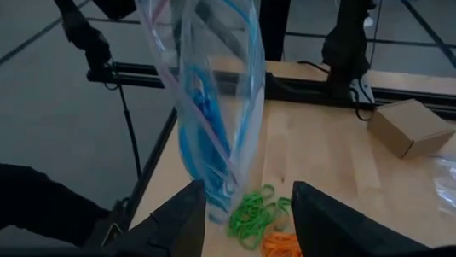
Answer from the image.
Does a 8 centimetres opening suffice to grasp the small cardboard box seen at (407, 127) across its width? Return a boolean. False
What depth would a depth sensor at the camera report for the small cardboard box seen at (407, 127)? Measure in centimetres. 53.3
